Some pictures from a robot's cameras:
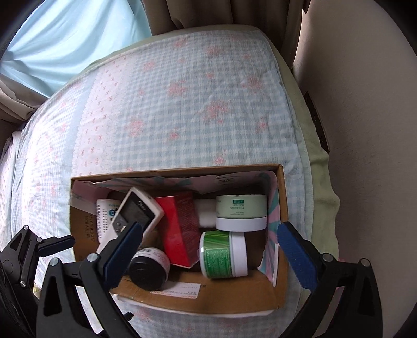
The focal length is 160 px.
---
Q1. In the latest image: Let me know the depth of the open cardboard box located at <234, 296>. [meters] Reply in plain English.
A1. The range from the camera to the open cardboard box located at <234, 296> is 0.152m.

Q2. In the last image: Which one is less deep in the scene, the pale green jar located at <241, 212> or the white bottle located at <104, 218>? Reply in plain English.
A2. In the comparison between the pale green jar located at <241, 212> and the white bottle located at <104, 218>, the closer to the camera is the pale green jar.

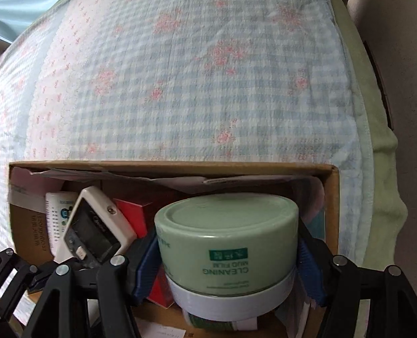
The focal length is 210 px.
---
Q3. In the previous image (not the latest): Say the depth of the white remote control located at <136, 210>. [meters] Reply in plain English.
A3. The depth of the white remote control located at <136, 210> is 0.190m.

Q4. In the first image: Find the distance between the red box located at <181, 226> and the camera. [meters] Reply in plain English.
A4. The distance from the camera to the red box located at <181, 226> is 0.194m.

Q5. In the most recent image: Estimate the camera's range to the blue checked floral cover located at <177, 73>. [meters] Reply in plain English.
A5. The z-distance from the camera to the blue checked floral cover located at <177, 73> is 0.218m.

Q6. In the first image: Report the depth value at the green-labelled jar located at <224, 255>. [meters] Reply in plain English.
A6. By my estimate, the green-labelled jar located at <224, 255> is 0.170m from the camera.

